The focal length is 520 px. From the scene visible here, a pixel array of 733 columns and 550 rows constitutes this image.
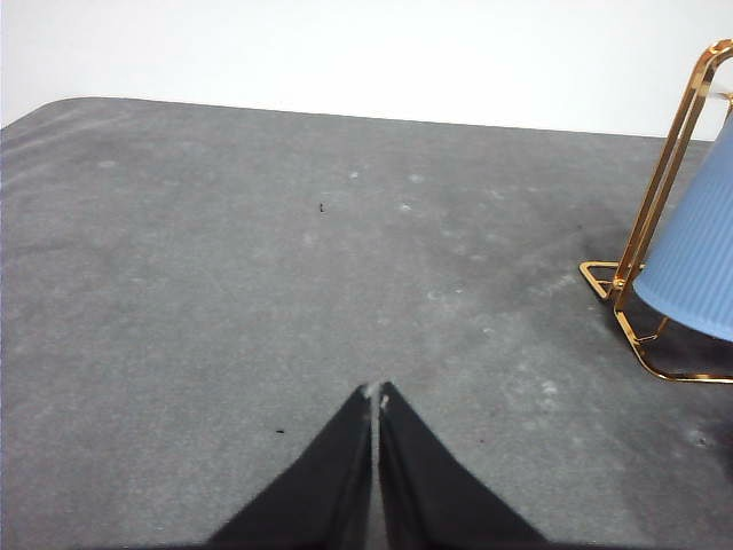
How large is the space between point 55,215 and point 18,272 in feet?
0.274

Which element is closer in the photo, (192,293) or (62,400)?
(62,400)

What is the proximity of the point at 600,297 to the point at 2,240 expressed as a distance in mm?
445

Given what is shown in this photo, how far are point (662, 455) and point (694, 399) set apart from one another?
57 millimetres

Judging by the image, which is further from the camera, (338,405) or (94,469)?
(338,405)

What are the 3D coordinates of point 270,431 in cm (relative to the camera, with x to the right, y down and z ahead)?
(-5.2, 7.8, 26.0)

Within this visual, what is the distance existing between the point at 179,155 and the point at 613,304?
0.443 metres

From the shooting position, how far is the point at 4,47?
65.5 cm

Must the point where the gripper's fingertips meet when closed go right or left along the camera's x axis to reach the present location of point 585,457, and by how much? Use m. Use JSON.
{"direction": "right", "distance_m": 0.105}

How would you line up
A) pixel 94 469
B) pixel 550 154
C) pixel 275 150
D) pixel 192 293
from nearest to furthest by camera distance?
pixel 94 469 → pixel 192 293 → pixel 275 150 → pixel 550 154

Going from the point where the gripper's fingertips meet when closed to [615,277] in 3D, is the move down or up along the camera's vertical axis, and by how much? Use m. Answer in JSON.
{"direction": "up", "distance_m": 0.028}

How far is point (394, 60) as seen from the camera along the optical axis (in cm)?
67.3

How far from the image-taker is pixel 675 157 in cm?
31.3

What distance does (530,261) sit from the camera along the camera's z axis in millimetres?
422

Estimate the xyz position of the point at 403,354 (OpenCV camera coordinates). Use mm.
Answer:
(17, 48, 315)

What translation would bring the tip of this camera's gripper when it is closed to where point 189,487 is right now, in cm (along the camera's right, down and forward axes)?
(-8.3, 6.4, 10.8)

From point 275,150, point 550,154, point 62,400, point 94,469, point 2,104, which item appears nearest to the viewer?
point 94,469

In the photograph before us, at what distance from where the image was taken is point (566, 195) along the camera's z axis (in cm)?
54.4

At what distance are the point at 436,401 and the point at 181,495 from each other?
134 millimetres

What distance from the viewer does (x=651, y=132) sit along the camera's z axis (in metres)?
0.731

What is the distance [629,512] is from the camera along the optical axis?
9.37 inches

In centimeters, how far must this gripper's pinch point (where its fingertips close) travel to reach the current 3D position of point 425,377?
18.2

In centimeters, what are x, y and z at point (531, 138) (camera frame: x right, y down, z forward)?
(21.0, -18.5, 69.9)

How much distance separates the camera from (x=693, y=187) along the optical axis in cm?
29.0

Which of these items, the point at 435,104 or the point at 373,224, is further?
the point at 435,104

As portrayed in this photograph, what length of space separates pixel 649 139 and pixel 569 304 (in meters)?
0.478

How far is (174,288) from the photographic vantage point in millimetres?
354
